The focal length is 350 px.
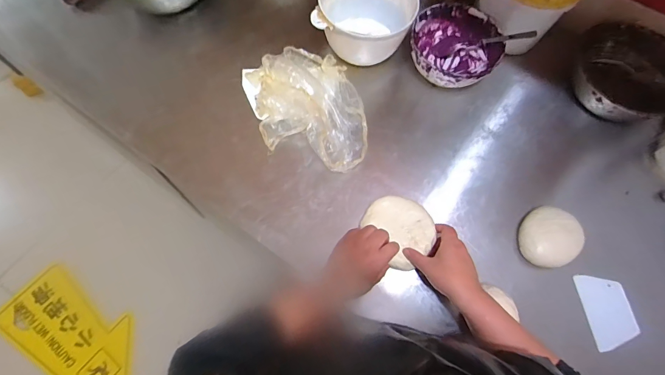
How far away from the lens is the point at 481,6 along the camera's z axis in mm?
765

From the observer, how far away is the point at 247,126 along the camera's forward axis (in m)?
0.70

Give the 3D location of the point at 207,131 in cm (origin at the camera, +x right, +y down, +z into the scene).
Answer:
(-24.0, -10.7, 68.2)

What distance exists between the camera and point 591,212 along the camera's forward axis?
68.8 cm

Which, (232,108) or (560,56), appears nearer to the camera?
(232,108)

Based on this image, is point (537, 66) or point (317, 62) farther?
point (537, 66)

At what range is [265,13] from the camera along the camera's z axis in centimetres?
81.0

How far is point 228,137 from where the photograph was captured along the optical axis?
2.229ft

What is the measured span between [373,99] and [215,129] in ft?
1.09

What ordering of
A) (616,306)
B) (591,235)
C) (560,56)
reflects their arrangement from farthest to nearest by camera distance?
(560,56), (591,235), (616,306)

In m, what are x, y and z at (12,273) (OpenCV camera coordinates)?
(-1.287, 0.346, 1.426)

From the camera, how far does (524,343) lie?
17.92 inches

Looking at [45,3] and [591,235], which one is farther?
[45,3]

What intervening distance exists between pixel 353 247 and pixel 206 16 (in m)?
0.67

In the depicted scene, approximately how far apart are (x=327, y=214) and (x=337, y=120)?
180mm

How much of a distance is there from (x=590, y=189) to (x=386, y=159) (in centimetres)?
40.6

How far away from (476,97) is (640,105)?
16.50 inches

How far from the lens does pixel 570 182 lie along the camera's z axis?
0.70 metres

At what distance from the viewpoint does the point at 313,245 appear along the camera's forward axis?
24.33 inches

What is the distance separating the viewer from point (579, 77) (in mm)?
685

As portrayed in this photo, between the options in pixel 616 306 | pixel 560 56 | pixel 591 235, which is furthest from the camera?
pixel 560 56

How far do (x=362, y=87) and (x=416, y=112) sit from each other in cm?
12.7

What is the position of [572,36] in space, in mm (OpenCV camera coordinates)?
(532, -333, 784)
